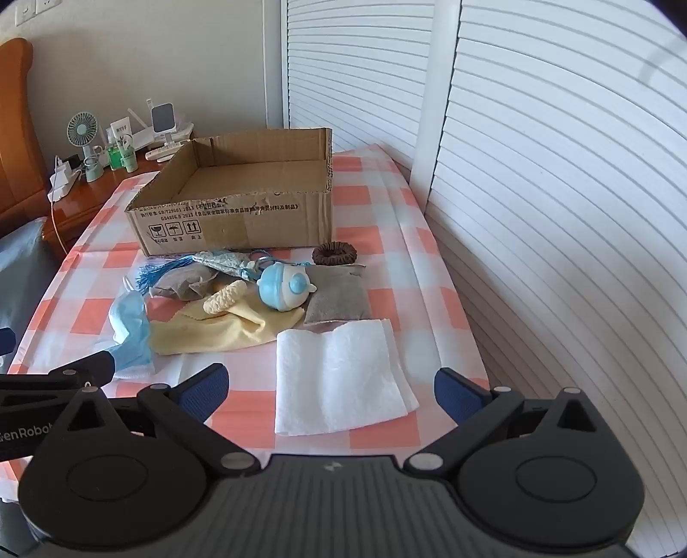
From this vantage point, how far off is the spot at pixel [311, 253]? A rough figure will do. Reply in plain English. Relative to the camera, the spot at pixel [311, 253] sits at a depth of 38cm.
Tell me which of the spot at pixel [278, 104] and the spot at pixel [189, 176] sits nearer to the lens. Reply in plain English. Comparing the spot at pixel [278, 104] with the spot at pixel [189, 176], the nearer to the camera is the spot at pixel [189, 176].
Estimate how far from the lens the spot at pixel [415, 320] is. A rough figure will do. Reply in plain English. The depth at the spot at pixel [415, 320] is 31cm.
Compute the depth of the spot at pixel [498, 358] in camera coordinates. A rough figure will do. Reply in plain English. The depth at the spot at pixel [498, 358] is 46cm.
